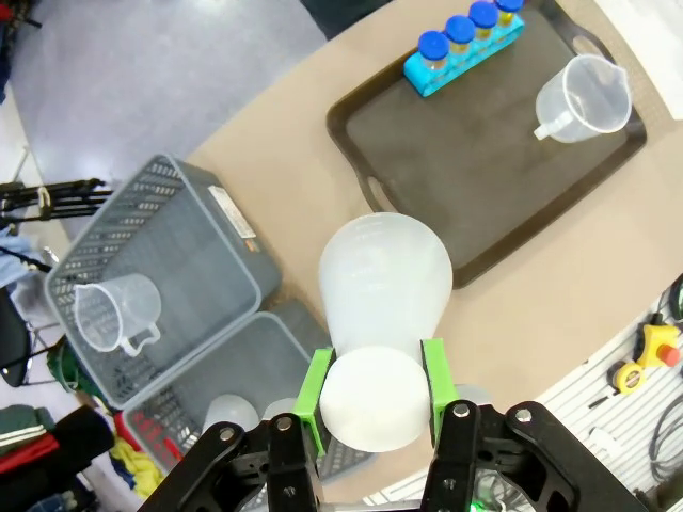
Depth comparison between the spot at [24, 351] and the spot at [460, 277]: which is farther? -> spot at [24, 351]
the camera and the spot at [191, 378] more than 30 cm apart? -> Yes.
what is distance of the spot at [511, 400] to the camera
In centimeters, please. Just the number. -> 51.8
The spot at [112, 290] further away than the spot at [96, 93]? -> No.
